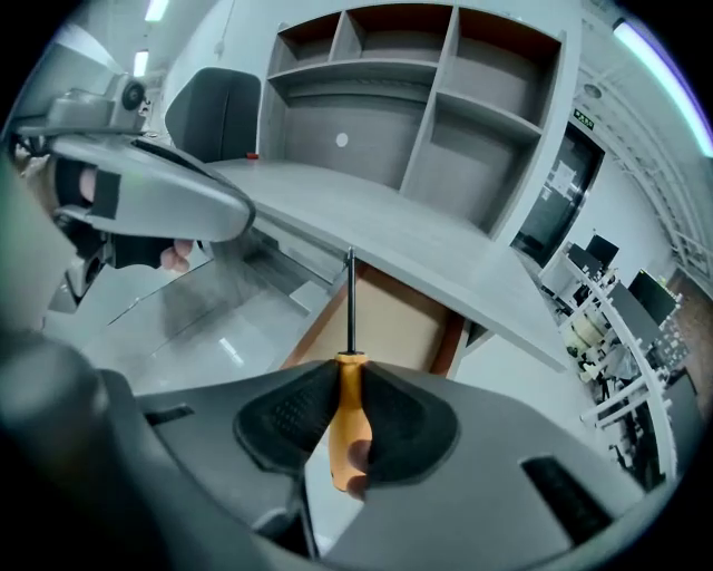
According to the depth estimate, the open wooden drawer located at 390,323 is 10 inches from the camera.
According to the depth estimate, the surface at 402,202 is 14 inches from the camera.
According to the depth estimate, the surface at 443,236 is 9 inches from the camera.
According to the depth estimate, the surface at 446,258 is 7 inches from the camera.
